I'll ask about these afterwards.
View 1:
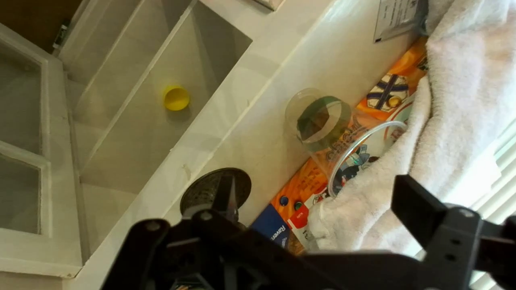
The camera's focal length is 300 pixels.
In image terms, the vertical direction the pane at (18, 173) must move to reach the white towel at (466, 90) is up.
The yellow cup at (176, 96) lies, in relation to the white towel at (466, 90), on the left side of it in the image.
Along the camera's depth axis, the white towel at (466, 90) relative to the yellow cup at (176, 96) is closer.
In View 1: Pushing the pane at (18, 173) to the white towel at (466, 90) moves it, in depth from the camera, closer
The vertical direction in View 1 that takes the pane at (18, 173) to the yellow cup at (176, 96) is up.
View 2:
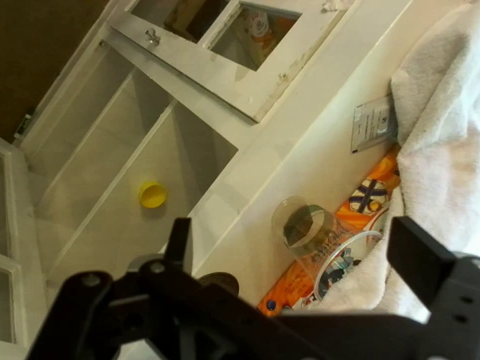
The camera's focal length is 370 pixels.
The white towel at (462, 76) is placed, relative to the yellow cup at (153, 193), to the right in this shot.
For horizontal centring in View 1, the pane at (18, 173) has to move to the right.
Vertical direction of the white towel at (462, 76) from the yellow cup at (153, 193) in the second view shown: up
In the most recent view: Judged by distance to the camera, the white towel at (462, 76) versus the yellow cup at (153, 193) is closer.
